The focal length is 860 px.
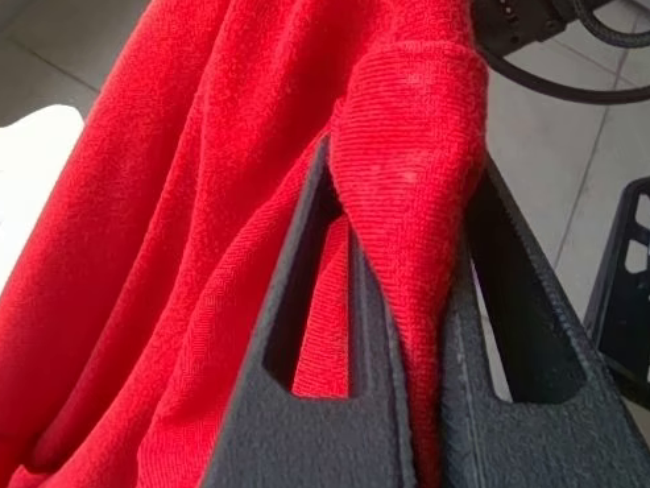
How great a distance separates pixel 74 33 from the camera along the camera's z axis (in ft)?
4.002

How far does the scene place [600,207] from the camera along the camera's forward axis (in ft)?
4.554

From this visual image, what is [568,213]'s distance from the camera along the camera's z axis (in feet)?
4.455

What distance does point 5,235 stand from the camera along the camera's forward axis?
2.163ft

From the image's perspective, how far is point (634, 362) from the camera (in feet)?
2.089
